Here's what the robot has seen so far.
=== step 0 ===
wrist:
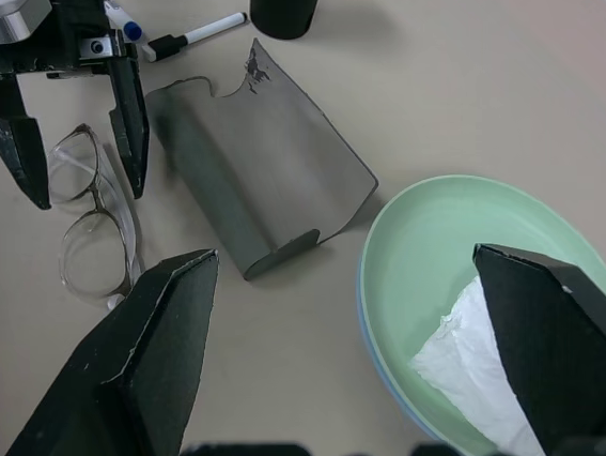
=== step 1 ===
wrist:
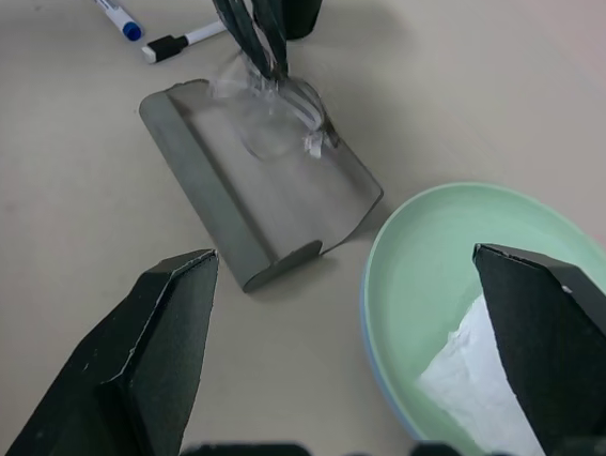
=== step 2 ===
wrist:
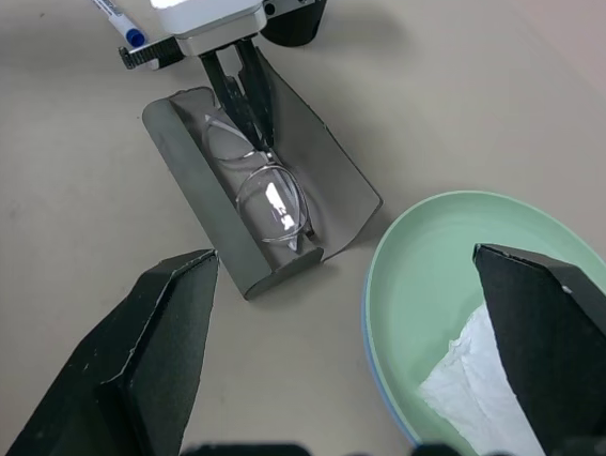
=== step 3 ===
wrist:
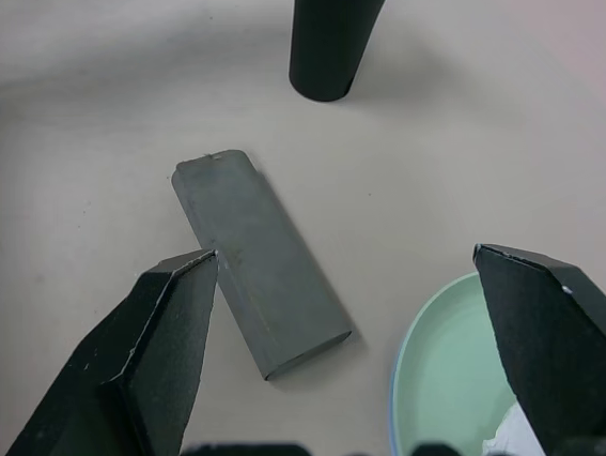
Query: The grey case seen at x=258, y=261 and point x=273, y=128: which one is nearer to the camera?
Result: the grey case seen at x=258, y=261
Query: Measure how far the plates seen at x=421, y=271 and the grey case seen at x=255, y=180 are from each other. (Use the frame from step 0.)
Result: ~5.0 in
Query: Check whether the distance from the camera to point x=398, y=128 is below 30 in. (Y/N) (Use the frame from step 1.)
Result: Y
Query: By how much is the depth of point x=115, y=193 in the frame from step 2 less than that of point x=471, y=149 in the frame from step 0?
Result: 3.5 in
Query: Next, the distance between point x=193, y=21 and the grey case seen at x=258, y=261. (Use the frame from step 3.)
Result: ~10.2 in
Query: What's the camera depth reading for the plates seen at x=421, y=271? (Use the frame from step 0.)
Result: ~10.9 in
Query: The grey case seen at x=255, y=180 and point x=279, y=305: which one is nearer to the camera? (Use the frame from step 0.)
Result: point x=279, y=305
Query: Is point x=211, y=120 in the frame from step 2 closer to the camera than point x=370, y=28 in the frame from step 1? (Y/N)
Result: Y
